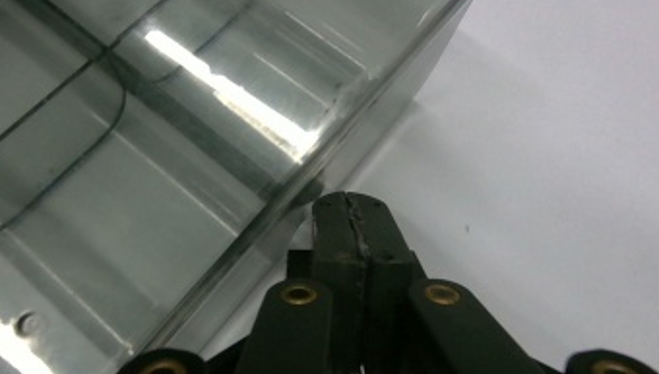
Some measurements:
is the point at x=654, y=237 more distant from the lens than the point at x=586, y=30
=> no
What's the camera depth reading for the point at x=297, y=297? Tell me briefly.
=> Depth: 0.068 m.
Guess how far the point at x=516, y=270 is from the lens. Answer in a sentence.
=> The camera is 0.118 m from the point at x=516, y=270.
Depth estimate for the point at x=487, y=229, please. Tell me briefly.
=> 0.122 m from the camera.
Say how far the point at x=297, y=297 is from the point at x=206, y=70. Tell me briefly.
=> Estimated: 0.091 m.
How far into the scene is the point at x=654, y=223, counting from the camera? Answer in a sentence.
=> Its depth is about 0.127 m.
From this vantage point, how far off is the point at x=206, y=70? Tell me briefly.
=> Depth: 0.133 m.
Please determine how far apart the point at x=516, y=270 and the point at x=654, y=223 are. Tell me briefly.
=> Roughly 0.046 m in a straight line.
